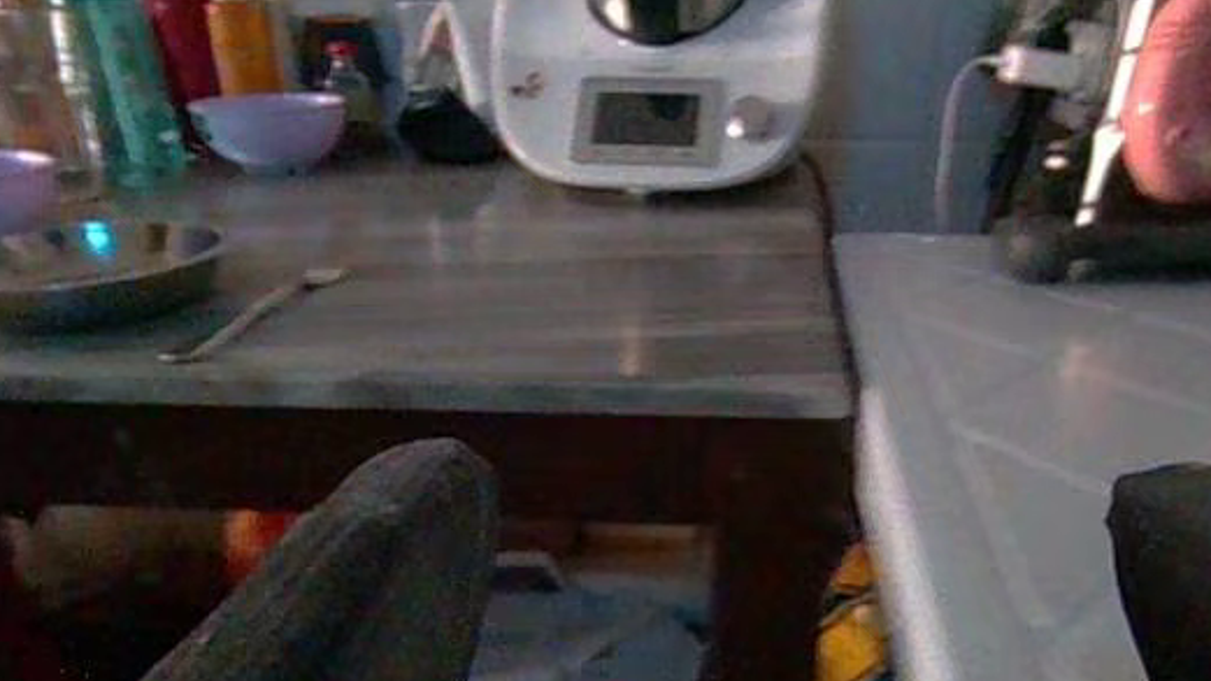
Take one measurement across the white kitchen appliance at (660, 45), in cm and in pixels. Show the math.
Real span ≈ 28.2 cm
Opposite edges: (493, 45), (823, 45)
Span in the image = 823 - 493 = 330 px
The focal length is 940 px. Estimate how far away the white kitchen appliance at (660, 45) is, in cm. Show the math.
Distance from the camera = focal length × real span / span in the image = 940 × 28.2 / 330 = 80.3 cm
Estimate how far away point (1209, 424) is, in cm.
38.4
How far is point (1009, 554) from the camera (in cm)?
29.2
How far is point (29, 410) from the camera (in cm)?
45.0
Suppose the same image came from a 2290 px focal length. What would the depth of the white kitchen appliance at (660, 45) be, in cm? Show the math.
Distance from the camera = focal length × real span / span in the image = 2290 × 28.2 / 330 = 195.7 cm
